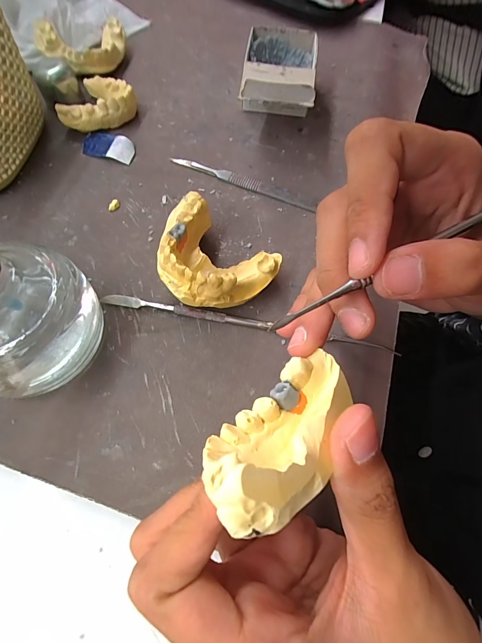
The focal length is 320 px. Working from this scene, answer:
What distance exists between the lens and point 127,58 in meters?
0.300

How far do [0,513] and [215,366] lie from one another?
0.395ft

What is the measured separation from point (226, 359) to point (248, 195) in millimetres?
126

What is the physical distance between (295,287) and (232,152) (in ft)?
0.423

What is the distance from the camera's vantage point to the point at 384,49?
1.048ft

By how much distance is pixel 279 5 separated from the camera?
1.082ft

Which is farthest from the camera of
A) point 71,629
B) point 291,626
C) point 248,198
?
point 248,198

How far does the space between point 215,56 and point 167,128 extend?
0.110 m

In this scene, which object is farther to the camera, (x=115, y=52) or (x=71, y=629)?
(x=115, y=52)

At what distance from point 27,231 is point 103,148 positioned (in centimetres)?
8.6

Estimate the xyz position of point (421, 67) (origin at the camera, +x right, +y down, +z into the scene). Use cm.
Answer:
(18.3, -25.7, 32.8)

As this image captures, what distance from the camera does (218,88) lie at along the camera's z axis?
0.939ft

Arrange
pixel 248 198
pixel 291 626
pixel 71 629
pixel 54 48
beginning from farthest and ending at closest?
pixel 54 48 → pixel 248 198 → pixel 71 629 → pixel 291 626

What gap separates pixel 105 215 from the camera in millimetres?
223

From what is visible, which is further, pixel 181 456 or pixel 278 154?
pixel 278 154

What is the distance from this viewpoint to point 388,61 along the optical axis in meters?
0.318

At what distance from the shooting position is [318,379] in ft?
0.364

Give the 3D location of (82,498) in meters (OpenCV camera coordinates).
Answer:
(-0.072, 0.081, 0.147)

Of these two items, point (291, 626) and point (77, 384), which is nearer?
point (291, 626)

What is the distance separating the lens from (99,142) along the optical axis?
0.811 feet

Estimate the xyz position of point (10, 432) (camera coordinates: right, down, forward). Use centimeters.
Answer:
(-11.4, 5.5, 16.1)

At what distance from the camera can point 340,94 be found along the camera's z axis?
0.286m

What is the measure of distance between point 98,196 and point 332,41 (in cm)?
28.2
